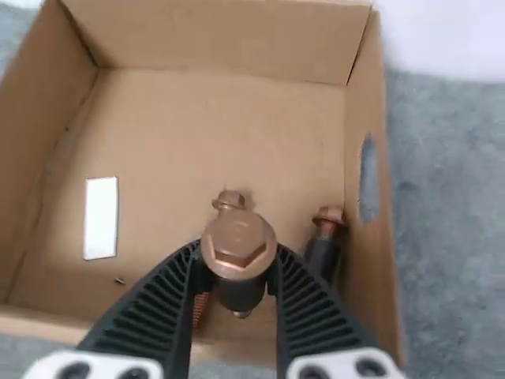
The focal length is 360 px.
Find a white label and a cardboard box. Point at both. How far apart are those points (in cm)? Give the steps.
White label: at (99, 217), depth ≈ 22.1 cm
Cardboard box: at (198, 47), depth ≈ 25.1 cm
Gap in the image plane ≈ 12.9 cm
Depth gap = 25.1 - 22.1 = 3.0 cm
Straight-line distance = √(gap in the image plane² + depth gap²) = √(12.9² + 3.0²) = 13.2 cm
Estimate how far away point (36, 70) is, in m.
0.212
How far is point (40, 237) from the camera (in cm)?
21.7
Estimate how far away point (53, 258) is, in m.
0.212
